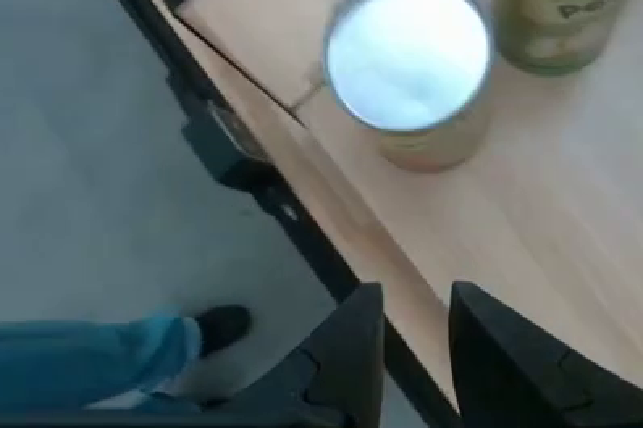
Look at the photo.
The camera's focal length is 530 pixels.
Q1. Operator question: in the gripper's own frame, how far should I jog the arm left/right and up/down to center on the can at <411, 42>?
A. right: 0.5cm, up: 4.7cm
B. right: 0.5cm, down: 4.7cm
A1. A. right: 0.5cm, up: 4.7cm

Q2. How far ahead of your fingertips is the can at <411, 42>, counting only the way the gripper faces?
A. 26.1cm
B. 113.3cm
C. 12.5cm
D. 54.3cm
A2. C. 12.5cm

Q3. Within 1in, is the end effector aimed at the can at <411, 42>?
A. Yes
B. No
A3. B. No

